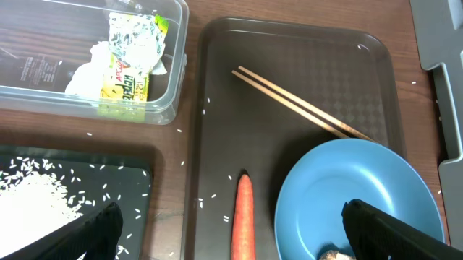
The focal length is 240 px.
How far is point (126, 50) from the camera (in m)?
0.269
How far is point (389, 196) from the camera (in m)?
0.308
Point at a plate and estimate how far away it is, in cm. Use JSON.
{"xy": [349, 170], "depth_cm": 31.3}
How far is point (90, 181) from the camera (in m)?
0.284
